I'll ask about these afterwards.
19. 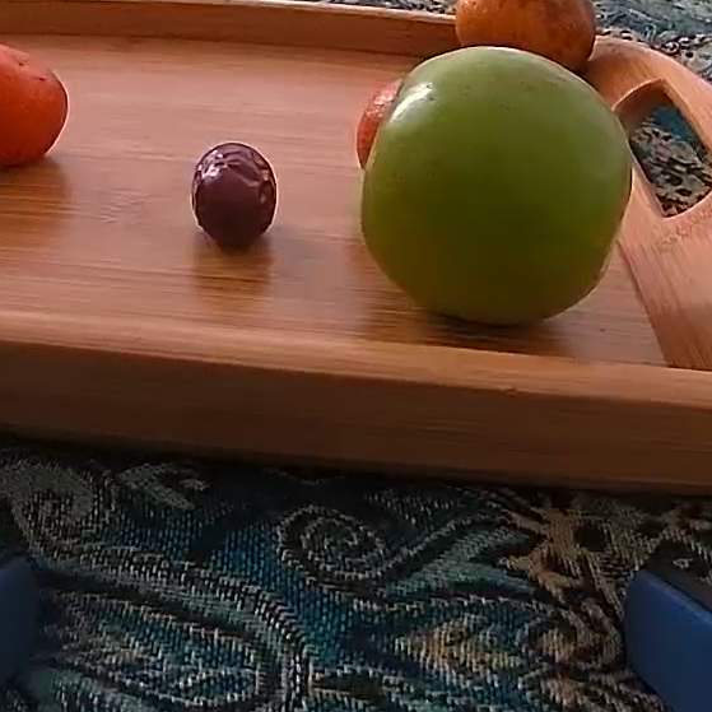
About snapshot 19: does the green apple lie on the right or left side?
right
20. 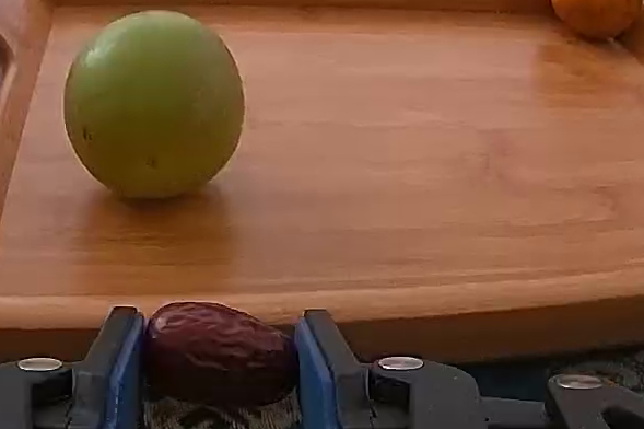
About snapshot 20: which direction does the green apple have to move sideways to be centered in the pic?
right
